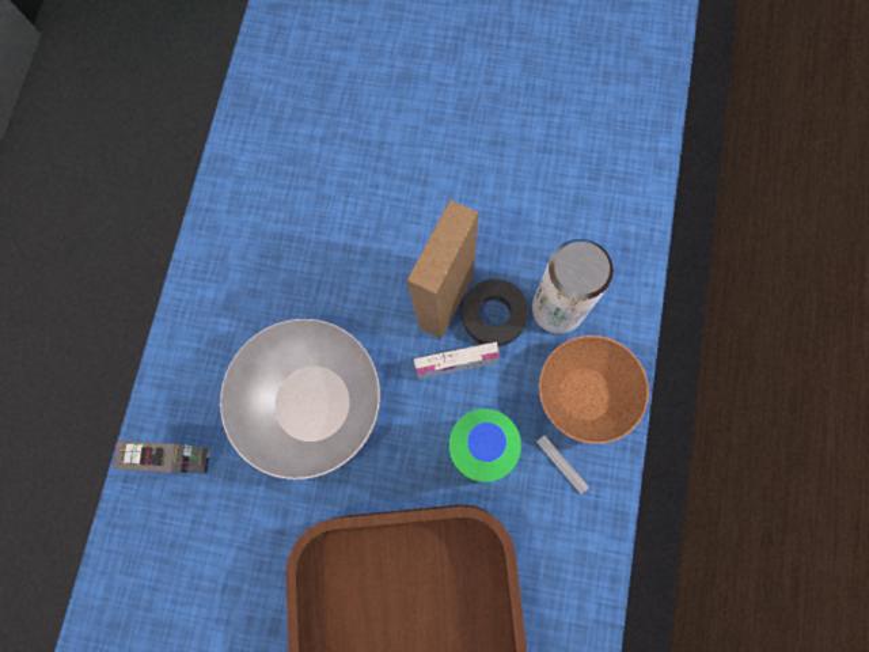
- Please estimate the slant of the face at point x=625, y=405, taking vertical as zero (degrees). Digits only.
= 34
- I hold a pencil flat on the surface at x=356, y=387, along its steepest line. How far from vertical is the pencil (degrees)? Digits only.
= 52
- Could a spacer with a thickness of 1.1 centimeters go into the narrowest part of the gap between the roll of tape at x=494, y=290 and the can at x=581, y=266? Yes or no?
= No
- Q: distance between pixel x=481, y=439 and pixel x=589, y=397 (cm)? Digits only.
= 18.0
